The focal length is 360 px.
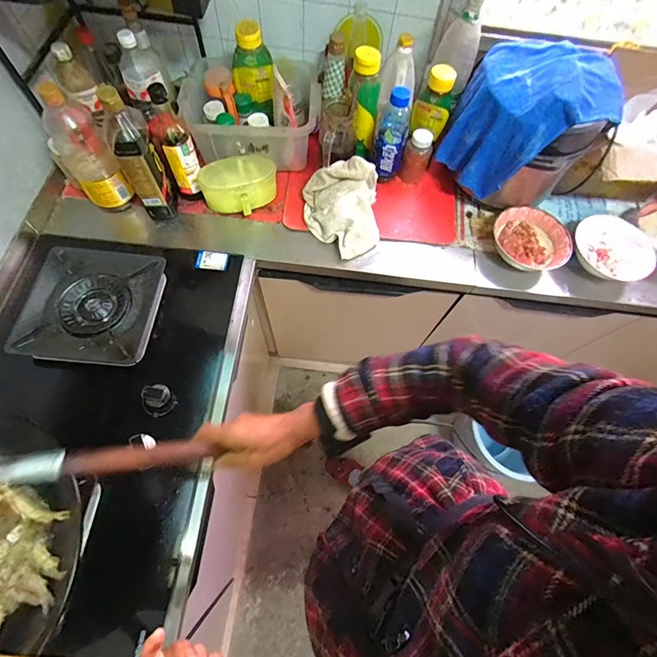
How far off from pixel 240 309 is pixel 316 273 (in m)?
0.189

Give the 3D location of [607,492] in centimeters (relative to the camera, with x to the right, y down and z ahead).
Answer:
(15.0, 8.8, 19.5)

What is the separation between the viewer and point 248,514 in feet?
3.848

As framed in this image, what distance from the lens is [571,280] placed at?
0.814 meters

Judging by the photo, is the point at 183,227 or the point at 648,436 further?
the point at 183,227

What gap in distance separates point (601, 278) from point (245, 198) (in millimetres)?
783

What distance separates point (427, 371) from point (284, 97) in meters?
0.660

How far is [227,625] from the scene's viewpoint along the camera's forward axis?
102.9 cm

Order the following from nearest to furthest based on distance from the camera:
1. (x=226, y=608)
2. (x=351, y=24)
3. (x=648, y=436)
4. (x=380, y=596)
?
(x=648, y=436)
(x=380, y=596)
(x=351, y=24)
(x=226, y=608)

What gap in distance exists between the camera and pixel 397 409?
42.5cm

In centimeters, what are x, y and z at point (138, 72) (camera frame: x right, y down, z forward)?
(-40.4, -54.2, 76.9)

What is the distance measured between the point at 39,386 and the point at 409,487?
29.04 inches

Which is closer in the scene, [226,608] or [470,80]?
[470,80]

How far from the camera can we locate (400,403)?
42.0 centimetres

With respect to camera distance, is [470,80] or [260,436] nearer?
[260,436]

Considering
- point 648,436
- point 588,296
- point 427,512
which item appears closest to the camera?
point 648,436

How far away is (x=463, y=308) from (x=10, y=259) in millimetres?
1225

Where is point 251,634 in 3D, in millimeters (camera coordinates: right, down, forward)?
(-222, 881, 1043)

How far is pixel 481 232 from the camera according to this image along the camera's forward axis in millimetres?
834

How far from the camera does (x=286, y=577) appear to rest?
1.128 metres

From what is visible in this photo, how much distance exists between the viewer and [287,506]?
1.207 meters

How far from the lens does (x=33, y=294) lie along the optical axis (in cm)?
66.5

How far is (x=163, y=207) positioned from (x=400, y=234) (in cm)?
52.2
